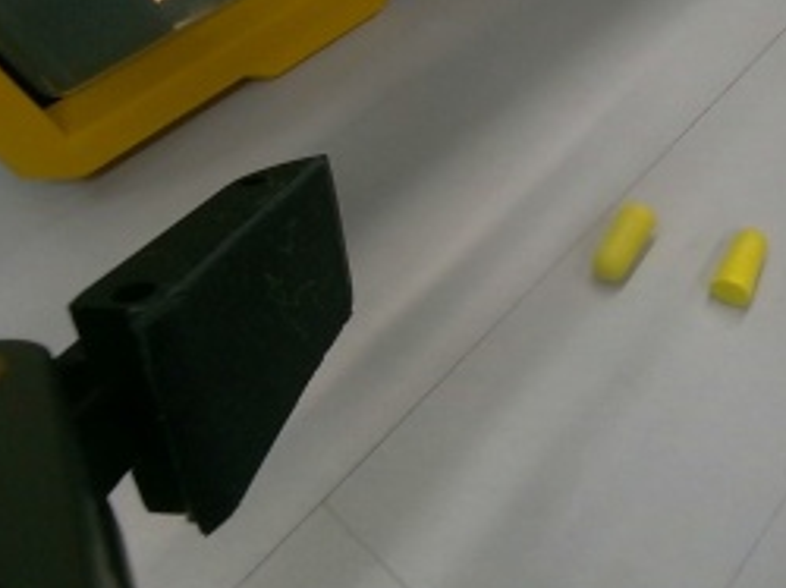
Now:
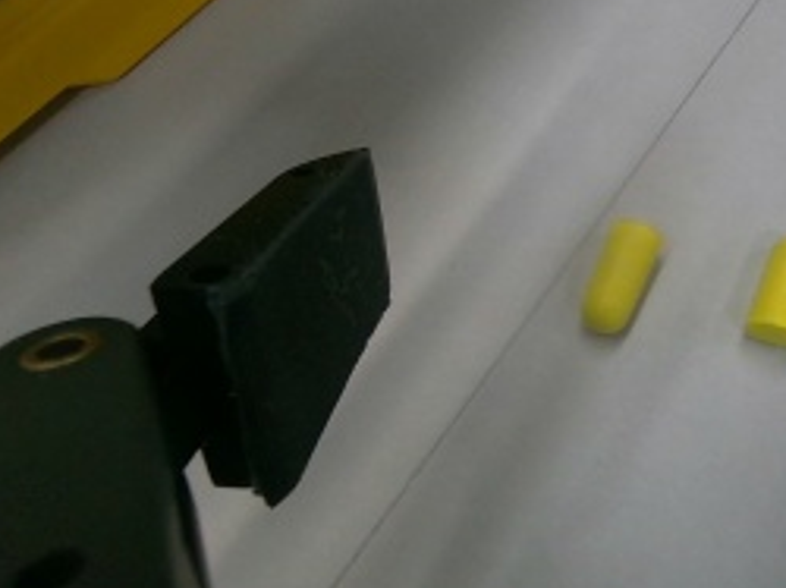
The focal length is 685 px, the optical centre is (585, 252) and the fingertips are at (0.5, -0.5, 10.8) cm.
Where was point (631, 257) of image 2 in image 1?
[633, 227]
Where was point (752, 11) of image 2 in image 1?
[739, 78]
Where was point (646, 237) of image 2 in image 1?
[644, 216]
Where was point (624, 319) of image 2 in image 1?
[623, 271]
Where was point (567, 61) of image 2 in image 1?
[598, 98]
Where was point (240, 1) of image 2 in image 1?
[368, 34]
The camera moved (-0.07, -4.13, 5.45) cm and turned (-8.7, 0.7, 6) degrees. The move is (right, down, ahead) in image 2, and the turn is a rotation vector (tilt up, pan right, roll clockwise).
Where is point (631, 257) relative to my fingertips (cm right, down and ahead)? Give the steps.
In image 1: (633, 227)
Lens distortion: small
With the camera's turn undone = (633, 227) rotated by (8.7, -0.7, -6) degrees = (617, 117)
Shift in y = 117 − 257 = -140 px
Pixels from centre = 117 − 252 = -135 px
Depth = (focal length × move down − pixels from centre × move ahead) / shift = (685 × (-4.13) − (-135) × 5.45) / (-140) = (-2829.05 − (-735.75)) / (-140) = -2093.3 / (-140) = 15.0 cm
Right of the camera = (x − centre x) × depth / focal length = (631 − 585) × 15.0 / 685 = 1.0 cm
Down from the camera = (y − centre y) × depth / focal length = (257 − 252) × 15.0 / 685 = 0.1 cm
From the fingertips = (right, down, depth) − fingertips = (1.0, 0.1, 15.0) − (0.5, -0.5, 10.8) = (0.5, 0.6, 4.2) cm
Between the fingers? no
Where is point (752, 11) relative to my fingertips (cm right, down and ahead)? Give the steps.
In image 1: (739, 78)
Lens distortion: small
With the camera's turn undone = (739, 78) rotated by (8.7, -0.7, -6) degrees = (713, -53)
Shift in y = -53 − 11 = -64 px
Pixels from centre = -53 − 252 = -305 px
Depth = (focal length × move down − pixels from centre × move ahead) / shift = (685 × (-4.13) − (-305) × 5.45) / (-64) = (-2829.05 − (-1662.25)) / (-64) = -1166.8 / (-64) = 18.2 cm
Right of the camera = (x − centre x) × depth / focal length = (752 − 585) × 18.2 / 685 = 4.4 cm
Down from the camera = (y − centre y) × depth / focal length = (11 − 252) × 18.2 / 685 = -6.4 cm
From the fingertips = (right, down, depth) − fingertips = (4.4, -6.4, 18.2) − (0.5, -0.5, 10.8) = (3.9, -5.9, 7.4) cm
Between the fingers? no
